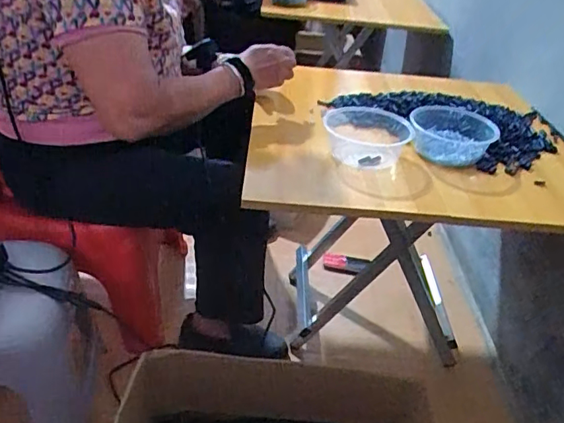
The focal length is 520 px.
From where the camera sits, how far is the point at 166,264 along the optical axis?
1.375 meters

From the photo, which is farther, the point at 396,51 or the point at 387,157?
the point at 396,51

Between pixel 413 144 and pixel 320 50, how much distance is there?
1.341 metres

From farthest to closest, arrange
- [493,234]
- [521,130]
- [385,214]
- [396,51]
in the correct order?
1. [396,51]
2. [493,234]
3. [521,130]
4. [385,214]

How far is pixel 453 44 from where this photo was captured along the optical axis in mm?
1597

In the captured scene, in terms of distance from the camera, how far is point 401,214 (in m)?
0.752

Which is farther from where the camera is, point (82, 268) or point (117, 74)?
point (82, 268)

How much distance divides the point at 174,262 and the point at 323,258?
39.8 centimetres

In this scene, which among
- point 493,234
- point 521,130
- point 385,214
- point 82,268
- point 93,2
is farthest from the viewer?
point 493,234

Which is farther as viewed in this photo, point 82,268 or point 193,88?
point 82,268

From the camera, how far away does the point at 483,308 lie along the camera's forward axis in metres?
1.322

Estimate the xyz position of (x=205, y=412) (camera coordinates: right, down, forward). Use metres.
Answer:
(-0.141, 0.368, 0.953)

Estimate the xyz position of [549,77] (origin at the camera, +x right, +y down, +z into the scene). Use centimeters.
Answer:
(54.6, -27.3, 106.3)

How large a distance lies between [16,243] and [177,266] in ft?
1.632

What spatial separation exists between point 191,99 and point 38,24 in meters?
0.288

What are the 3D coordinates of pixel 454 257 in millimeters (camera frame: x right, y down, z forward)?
(484, 129, 1466)

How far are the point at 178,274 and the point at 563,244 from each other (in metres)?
0.917

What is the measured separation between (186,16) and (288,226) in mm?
862

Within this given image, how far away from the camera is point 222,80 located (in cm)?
90.2

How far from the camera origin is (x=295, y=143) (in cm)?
91.4

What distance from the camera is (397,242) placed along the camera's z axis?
1.005m

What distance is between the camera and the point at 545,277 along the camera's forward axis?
1020 millimetres

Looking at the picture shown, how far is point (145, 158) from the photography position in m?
0.970
